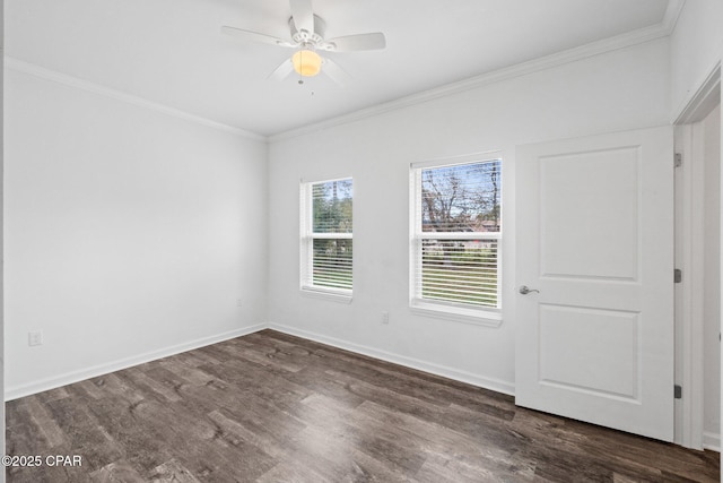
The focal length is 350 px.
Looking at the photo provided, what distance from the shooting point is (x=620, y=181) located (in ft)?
7.88

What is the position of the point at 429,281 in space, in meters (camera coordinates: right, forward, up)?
(0.68, 3.51, -0.39)

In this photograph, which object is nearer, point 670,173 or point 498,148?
point 670,173

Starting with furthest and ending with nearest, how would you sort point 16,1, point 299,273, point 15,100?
point 299,273 > point 15,100 > point 16,1

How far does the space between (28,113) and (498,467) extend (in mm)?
4329

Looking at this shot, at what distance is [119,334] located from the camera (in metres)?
3.48

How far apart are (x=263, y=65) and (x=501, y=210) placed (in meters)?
2.31

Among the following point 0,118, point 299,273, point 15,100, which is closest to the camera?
point 0,118

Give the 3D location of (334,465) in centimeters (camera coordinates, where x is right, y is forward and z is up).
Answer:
(-16, 208, -131)

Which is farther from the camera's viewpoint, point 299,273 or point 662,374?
point 299,273

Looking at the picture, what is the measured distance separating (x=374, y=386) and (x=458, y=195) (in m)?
1.89

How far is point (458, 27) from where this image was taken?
240 cm

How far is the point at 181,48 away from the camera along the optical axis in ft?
8.66

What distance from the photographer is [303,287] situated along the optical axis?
4.54 metres

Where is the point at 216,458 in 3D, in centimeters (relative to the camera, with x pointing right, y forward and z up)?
(-87, 213, -131)

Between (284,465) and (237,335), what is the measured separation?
269 centimetres

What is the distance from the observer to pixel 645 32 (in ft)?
7.82

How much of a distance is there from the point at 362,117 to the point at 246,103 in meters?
1.21

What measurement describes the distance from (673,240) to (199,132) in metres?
4.48

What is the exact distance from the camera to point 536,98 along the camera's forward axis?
282 cm

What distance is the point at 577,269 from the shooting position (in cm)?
254

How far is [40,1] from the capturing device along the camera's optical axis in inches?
83.7

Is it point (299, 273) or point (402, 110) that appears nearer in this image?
point (402, 110)
